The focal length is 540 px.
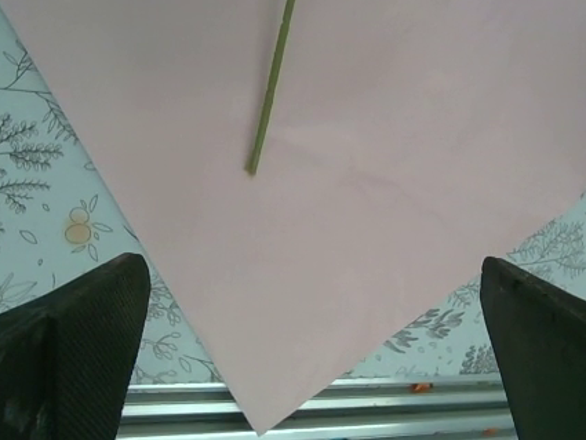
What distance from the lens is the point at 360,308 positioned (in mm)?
366

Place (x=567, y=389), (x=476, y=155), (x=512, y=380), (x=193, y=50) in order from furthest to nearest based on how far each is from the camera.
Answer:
(x=476, y=155)
(x=193, y=50)
(x=512, y=380)
(x=567, y=389)

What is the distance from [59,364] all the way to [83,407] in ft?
0.049

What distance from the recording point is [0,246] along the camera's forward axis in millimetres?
286

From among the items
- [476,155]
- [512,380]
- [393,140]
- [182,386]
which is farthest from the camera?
[476,155]

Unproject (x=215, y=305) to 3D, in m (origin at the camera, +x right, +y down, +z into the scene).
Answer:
(-0.046, 0.051, 0.330)

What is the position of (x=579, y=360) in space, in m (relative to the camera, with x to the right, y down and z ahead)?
(0.049, 0.024, 0.091)

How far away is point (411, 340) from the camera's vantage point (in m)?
0.384

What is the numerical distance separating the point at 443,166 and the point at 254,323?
16.9cm

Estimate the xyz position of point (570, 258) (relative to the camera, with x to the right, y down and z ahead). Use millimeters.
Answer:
(224, 31, 430)

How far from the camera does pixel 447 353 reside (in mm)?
396

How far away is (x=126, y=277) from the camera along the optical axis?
135 millimetres

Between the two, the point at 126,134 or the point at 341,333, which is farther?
the point at 341,333

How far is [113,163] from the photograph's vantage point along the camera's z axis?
0.985 feet

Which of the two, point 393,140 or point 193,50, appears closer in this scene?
point 193,50

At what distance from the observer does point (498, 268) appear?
13.2cm

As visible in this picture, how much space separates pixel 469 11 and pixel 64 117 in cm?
27.4

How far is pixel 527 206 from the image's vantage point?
407 mm

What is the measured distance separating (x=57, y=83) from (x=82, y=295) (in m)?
0.210

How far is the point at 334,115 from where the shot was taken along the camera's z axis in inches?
13.49

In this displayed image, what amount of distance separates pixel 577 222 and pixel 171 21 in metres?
0.344

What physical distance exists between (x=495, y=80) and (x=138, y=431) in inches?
13.08

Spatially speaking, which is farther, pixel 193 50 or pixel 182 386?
pixel 182 386
